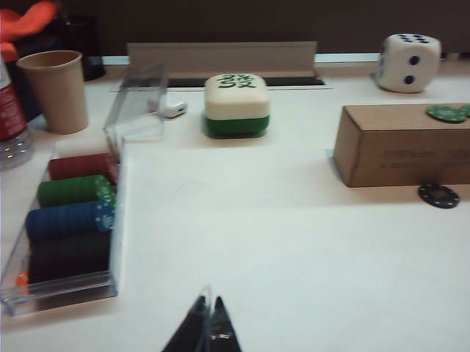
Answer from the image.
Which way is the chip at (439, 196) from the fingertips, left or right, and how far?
right: 209mm
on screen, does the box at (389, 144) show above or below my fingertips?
above
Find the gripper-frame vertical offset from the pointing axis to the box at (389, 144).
down: 53mm
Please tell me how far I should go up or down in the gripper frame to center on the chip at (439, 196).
down: 104mm
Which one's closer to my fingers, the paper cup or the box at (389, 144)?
the box
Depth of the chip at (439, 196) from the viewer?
about 342mm
